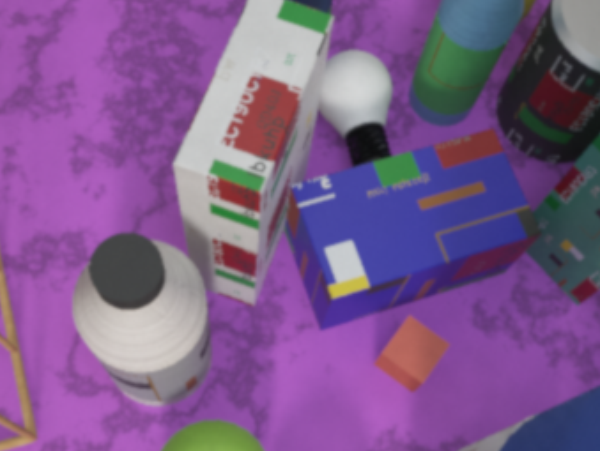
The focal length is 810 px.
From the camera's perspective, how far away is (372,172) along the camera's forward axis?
45.1cm

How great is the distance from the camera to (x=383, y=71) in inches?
19.94

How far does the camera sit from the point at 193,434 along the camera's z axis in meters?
0.407

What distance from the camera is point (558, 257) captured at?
0.486 m

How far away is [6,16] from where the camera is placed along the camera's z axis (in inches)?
21.72

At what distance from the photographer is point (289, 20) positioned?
0.370m

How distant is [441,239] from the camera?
43.9 cm

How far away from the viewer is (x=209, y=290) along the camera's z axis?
488 mm

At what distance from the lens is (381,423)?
465 mm
